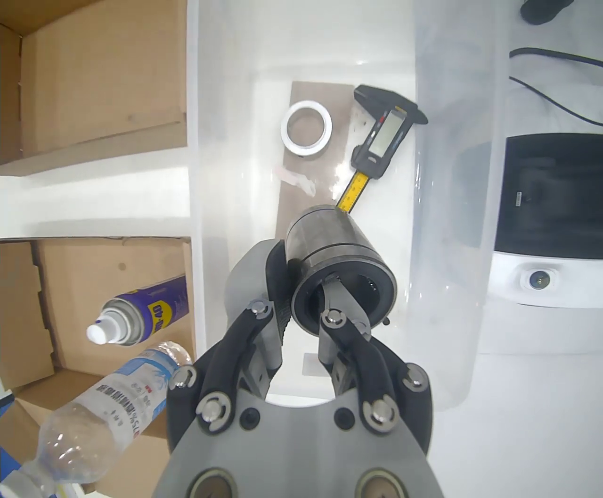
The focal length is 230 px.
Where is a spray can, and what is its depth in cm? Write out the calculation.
Location: (142, 311)
Endpoints: (131, 291), (146, 339)
Size in pixels = sqrt((146 - 131)**2 + (339 - 291)**2) = 50 px
Real size ~ 4.2 cm
Distance = focal length * real size / size in pixels = 230 * 4.2 / 50 = 19.3 cm
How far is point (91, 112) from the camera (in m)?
0.25
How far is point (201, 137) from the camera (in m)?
0.15
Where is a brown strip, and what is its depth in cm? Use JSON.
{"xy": [294, 206], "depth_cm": 23.9}
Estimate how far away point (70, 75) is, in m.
0.25
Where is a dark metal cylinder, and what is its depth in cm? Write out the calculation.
Location: (339, 245)
Endpoints: (289, 274), (383, 261)
Size in pixels = sqrt((383 - 289)**2 + (274 - 261)**2) = 95 px
Real size ~ 4.8 cm
Distance = focal length * real size / size in pixels = 230 * 4.8 / 95 = 11.6 cm
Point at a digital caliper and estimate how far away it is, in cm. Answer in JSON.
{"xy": [383, 136], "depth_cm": 20.3}
